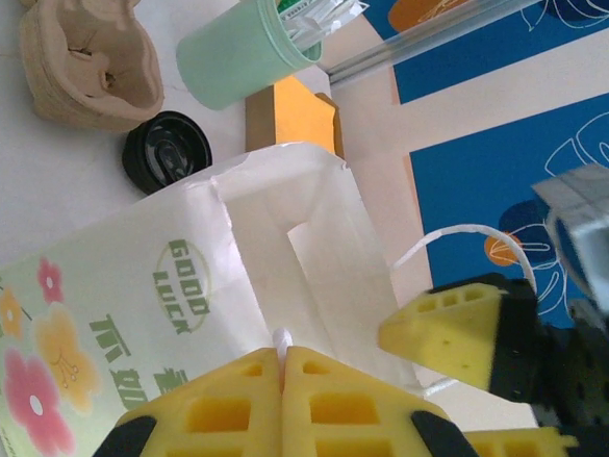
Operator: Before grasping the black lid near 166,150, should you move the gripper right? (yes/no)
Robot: no
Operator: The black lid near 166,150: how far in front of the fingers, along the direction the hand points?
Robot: around 13.8 inches
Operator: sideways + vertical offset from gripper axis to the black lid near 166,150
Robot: left by 4.8 inches and down by 2.0 inches
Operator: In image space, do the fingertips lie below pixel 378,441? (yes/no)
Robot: no
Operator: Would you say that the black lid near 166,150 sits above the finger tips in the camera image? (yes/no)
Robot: yes
